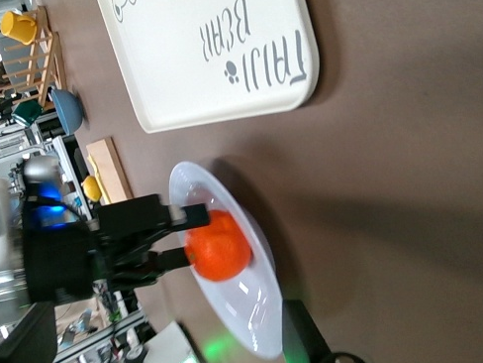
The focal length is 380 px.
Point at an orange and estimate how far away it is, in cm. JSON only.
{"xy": [218, 246], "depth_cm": 37.1}
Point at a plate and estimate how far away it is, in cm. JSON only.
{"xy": [257, 308], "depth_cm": 40.7}
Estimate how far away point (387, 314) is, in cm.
25.5
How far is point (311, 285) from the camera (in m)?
0.327
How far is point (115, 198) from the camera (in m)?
1.012
